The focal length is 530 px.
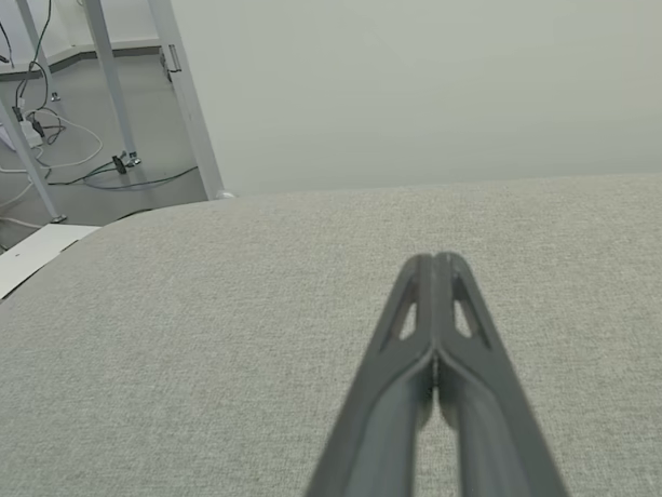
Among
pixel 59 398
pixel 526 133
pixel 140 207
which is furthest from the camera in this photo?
pixel 140 207

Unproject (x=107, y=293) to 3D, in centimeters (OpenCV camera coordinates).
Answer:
(-16.3, 3.3, 41.9)

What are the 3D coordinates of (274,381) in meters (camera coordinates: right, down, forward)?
(-0.029, 0.073, 0.301)

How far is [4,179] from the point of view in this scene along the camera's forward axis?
1779 millimetres

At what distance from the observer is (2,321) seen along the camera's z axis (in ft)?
1.425

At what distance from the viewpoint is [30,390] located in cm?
34.2

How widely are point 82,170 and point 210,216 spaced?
1.455 meters

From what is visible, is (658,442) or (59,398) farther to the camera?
(59,398)

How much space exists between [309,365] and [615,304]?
0.604 ft

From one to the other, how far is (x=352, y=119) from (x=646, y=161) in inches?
15.84

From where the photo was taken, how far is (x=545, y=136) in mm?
662

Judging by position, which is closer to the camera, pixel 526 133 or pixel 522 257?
pixel 522 257

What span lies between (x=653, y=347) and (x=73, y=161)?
75.67 inches

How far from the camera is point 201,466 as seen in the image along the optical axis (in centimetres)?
26.8

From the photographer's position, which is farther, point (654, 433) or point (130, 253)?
point (130, 253)

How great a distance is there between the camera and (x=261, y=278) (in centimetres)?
38.5

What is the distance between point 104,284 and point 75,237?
60.1 cm

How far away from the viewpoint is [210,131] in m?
0.778

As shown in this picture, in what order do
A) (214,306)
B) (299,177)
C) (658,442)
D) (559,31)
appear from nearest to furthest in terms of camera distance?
(658,442) < (214,306) < (559,31) < (299,177)

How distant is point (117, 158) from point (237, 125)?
3.524 ft

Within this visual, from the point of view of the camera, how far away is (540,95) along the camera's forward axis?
2.084ft

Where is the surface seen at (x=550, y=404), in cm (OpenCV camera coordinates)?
(10.9, 7.8, 24.9)

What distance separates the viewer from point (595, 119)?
0.635 metres
